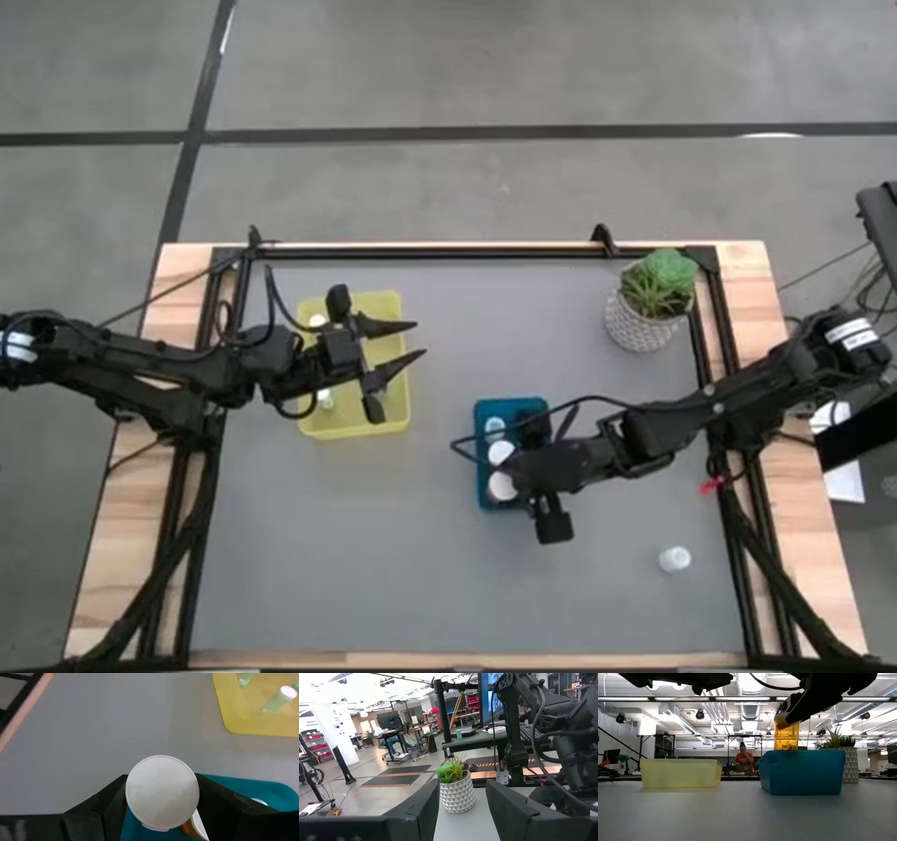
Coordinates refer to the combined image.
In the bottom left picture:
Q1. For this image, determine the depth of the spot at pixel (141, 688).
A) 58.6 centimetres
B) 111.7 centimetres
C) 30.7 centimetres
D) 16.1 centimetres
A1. C)

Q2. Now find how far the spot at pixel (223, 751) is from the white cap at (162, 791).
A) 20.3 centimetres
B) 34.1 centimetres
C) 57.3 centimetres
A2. A)

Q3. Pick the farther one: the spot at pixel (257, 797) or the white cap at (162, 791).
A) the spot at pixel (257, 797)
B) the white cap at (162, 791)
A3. A)

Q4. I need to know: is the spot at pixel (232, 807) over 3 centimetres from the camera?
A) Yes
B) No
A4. A)

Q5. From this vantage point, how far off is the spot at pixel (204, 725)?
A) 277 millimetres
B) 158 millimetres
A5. A)

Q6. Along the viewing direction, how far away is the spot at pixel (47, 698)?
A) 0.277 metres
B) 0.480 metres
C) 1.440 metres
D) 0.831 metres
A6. A)

